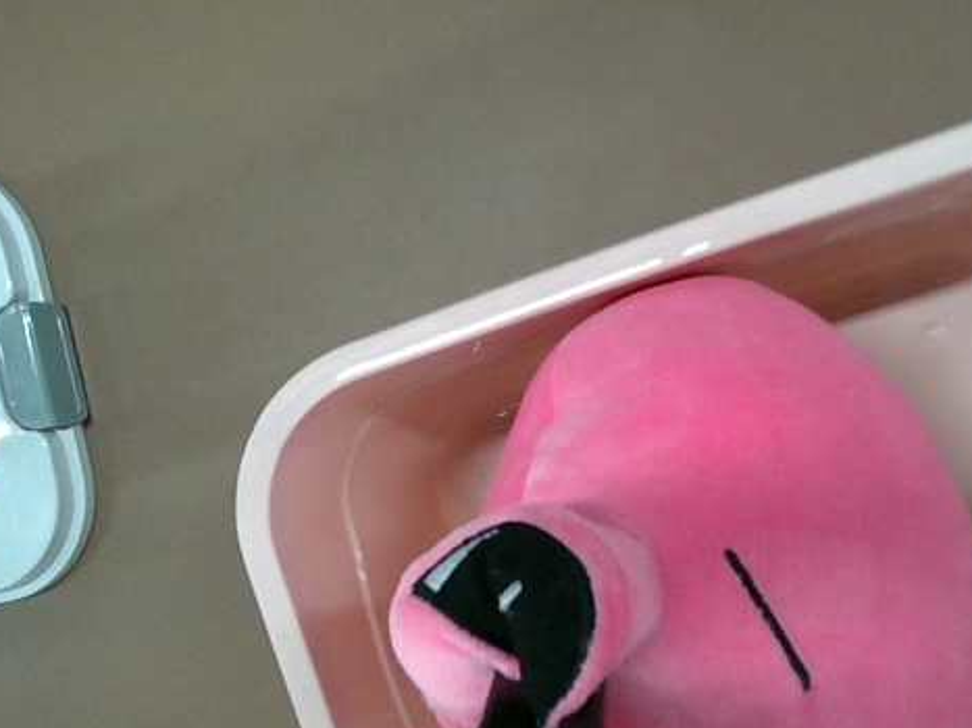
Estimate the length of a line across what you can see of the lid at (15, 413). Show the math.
Physical size ~ 21.5 cm
Opposite edges: (15, 202), (15, 598)
Apparent size = 598 - 202 = 396 px
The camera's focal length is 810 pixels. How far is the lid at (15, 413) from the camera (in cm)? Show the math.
Distance from the camera = focal length * physical size / apparent size = 810 * 21.5 / 396 = 44.0 cm
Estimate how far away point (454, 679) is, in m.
0.14
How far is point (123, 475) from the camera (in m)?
0.43
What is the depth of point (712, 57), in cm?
38.0
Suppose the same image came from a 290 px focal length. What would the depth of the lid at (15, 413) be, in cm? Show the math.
Distance from the camera = focal length * physical size / apparent size = 290 * 21.5 / 396 = 15.7 cm
